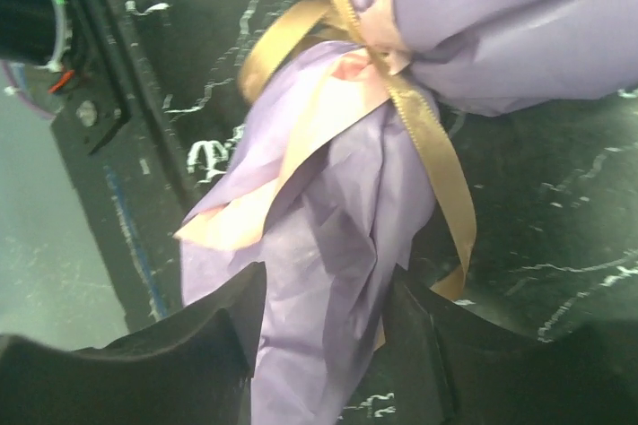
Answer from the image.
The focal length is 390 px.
**Would moving right or moving left take the gripper away from the tan ribbon at 275,53?**
Right.

**On screen, must the gathered wrapping paper at 319,203 move down or up to reach the tan ribbon at 275,53?**
Up.

